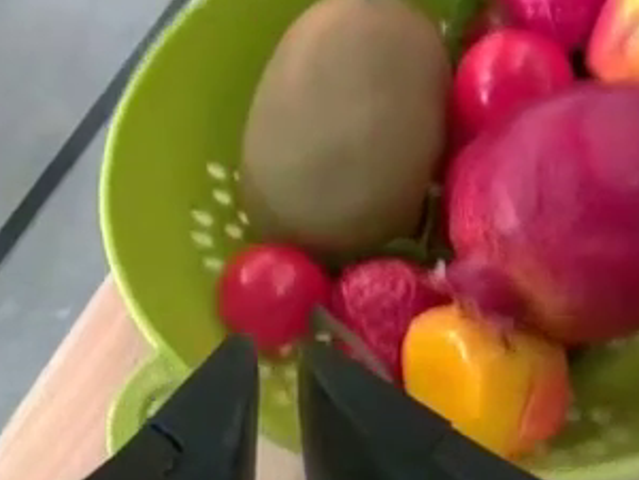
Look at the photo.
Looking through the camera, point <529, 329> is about 13.3 cm away.
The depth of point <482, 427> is 12.9 cm.
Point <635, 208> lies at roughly 11.7 cm from the camera.
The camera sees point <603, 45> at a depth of 15.5 cm.
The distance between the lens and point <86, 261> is 153.7 cm.
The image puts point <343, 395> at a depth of 8.5 cm.
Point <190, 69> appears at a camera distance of 18.4 cm.
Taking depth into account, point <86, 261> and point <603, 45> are 151.0 cm apart.
